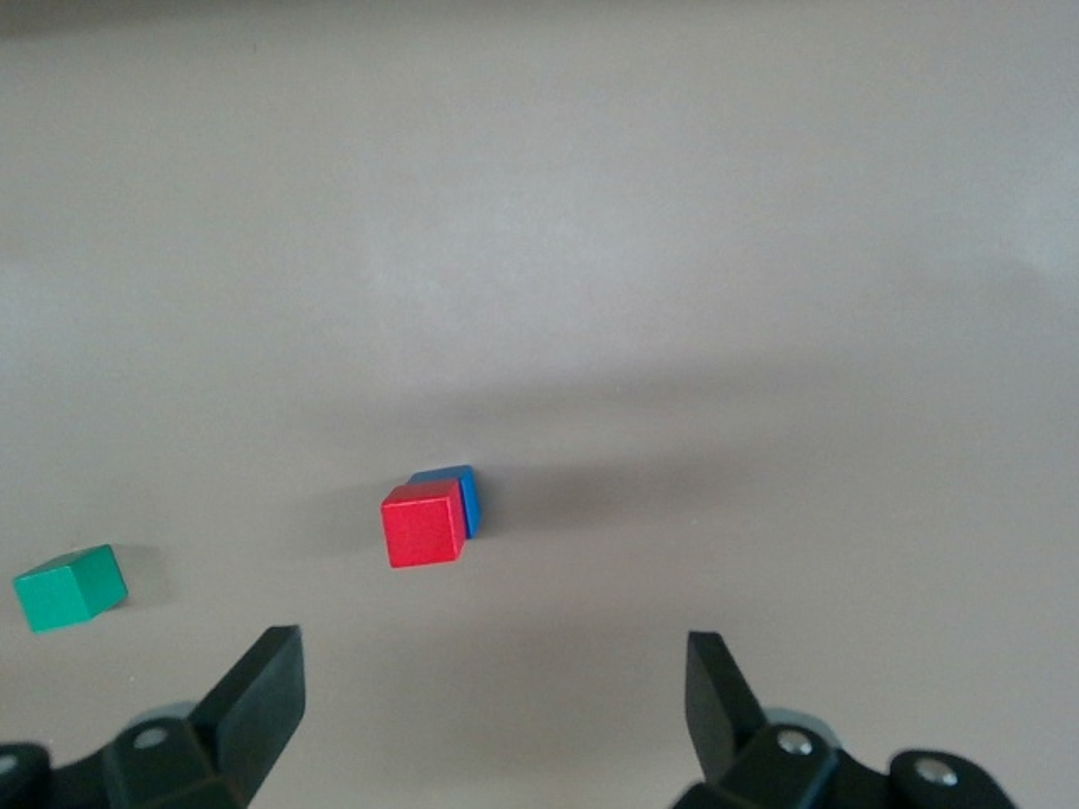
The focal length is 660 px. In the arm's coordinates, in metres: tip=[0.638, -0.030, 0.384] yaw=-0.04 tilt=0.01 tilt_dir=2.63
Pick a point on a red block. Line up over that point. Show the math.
Red block: pixel (422, 525)
Spot straight below the gripper: (532, 427)
Error right in the image ~ -0.076 m
Error up in the image ~ -0.054 m
Image right, in the arm's axes = (cos(yaw), sin(yaw)) = (cos(-0.04), sin(-0.04)) = (0.999, -0.040)
Image up, in the arm's axes = (-sin(yaw), cos(yaw)) = (0.040, 0.999)
Move = error right * image right + error up * image up = -0.076 * (0.999, -0.040) + (-0.054) * (0.040, 0.999) = (-0.078, -0.051) m
Target = tip + move = (0.638, -0.030) + (-0.078, -0.051) = (0.560, -0.081) m
Distance to move = sqrt((-0.078)**2 + (-0.051)**2) = 0.093 m
Lined up to begin with (within 0.02 m)? 0.093 >= 0.02, so no
